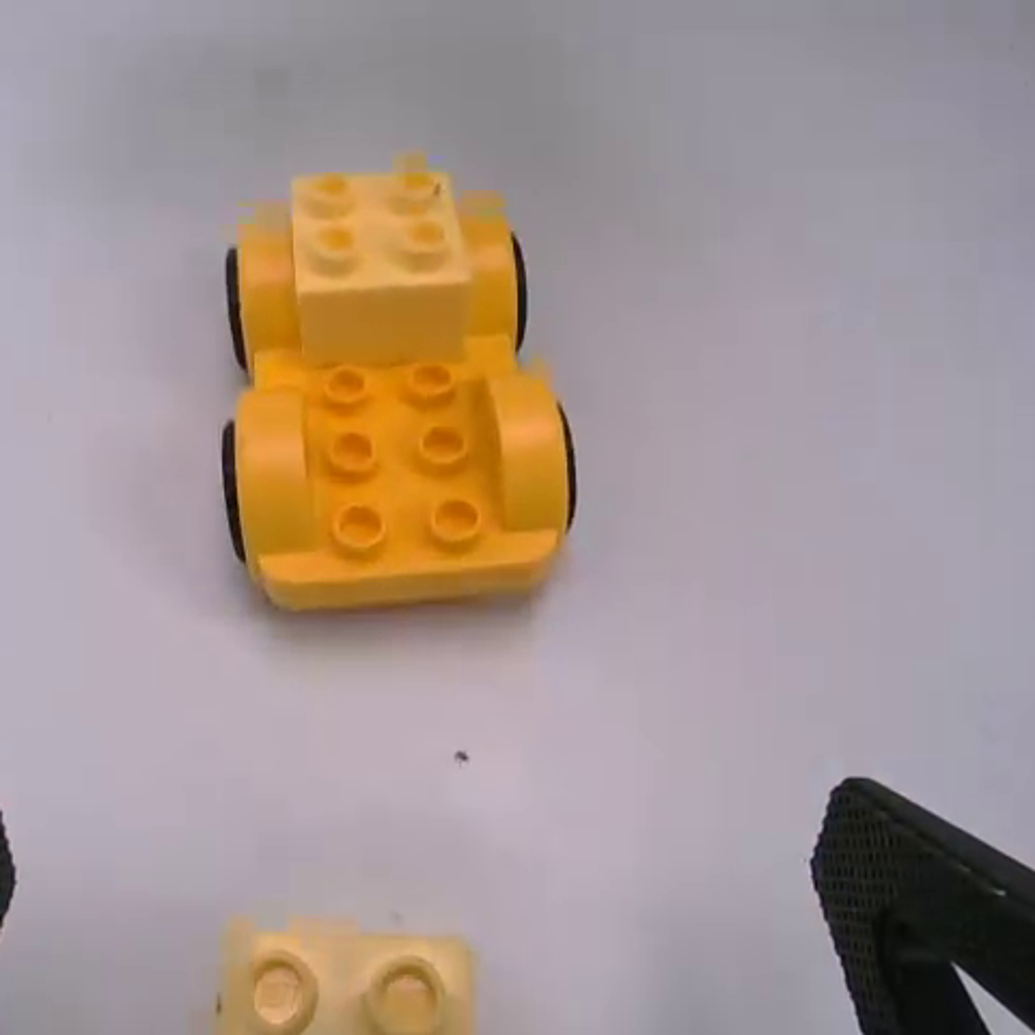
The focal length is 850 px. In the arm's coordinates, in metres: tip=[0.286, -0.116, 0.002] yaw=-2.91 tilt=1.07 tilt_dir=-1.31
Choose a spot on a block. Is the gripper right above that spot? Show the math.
Block: pixel (309, 980)
Going straight down, the gripper lands at: (428, 905)
Gap right in the picture ≈ -0.014 m
Gap up in the picture ≈ -0.012 m
Picture right, in the arm's axes = (cos(yaw), sin(yaw)) = (cos(-2.91), sin(-2.91)) = (-0.973, -0.230)
Picture up, in the arm's axes = (-sin(yaw), cos(yaw)) = (0.230, -0.973)
Move = gap right · picture right + gap up · picture up = -0.014 · (-0.973, -0.230) + (-0.012) · (0.230, -0.973) = (0.011, 0.015) m
Target = tip + move = (0.286, -0.116) + (0.011, 0.015) = (0.297, -0.101) m
Distance to move = √(0.011² + 0.015²) = 0.019 m
Lined up (within 0.02 m)? 0.019 < 0.02, so yes
